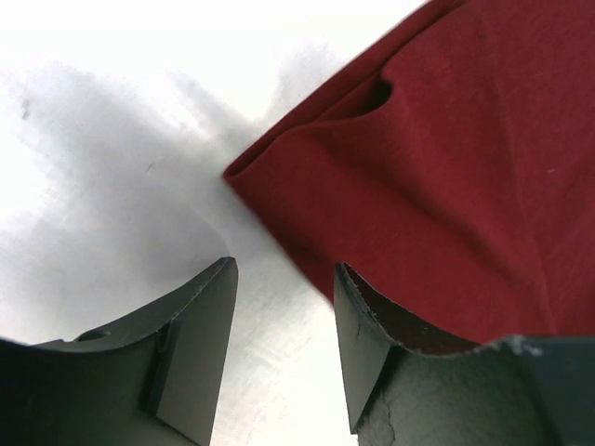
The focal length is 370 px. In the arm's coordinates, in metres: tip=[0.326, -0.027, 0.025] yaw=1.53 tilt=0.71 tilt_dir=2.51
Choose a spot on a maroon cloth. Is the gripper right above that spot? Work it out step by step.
Maroon cloth: pixel (434, 169)
Going straight down, the gripper lands at: (273, 259)
Error right in the image: about 0.082 m
Error up in the image: about 0.034 m
Image right, in the arm's axes = (cos(yaw), sin(yaw)) = (cos(1.53), sin(1.53)) = (0.041, 0.999)
Image up, in the arm's axes = (-sin(yaw), cos(yaw)) = (-0.999, 0.041)
Move = error right * image right + error up * image up = 0.082 * (0.041, 0.999) + 0.034 * (-0.999, 0.041) = (-0.031, 0.083) m
New position = tip + move = (0.326, -0.027) + (-0.031, 0.083) = (0.295, 0.056) m
Distance to move = sqrt((-0.031)^2 + 0.083^2) = 0.089 m
Lined up (within 0.02 m)? 0.089 >= 0.02, so no
